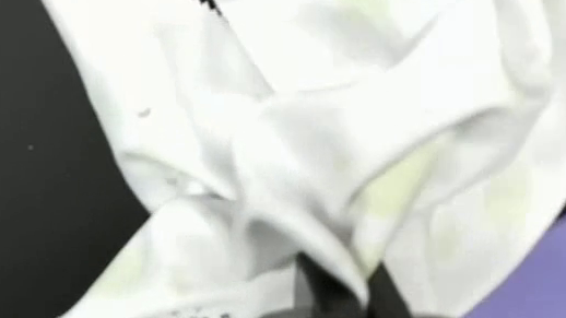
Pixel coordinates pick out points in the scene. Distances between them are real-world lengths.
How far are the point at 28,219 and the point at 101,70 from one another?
5.9cm

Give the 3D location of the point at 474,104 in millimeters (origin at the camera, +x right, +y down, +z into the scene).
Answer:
(39, -11, 171)

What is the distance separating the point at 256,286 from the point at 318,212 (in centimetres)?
2.4

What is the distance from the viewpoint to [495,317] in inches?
9.83

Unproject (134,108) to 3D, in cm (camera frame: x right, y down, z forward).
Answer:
(-3.8, -1.3, 20.4)

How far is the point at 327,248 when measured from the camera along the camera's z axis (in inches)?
6.07

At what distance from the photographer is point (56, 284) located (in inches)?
9.52

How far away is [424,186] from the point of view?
0.576 feet

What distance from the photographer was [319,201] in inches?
6.36

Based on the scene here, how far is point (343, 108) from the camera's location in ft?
0.554

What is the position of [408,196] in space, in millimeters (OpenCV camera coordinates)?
(25, 8, 169)

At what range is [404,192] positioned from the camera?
0.168 meters

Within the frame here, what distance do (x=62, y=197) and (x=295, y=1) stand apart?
92 mm

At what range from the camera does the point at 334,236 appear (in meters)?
0.159

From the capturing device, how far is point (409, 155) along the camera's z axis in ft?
0.558
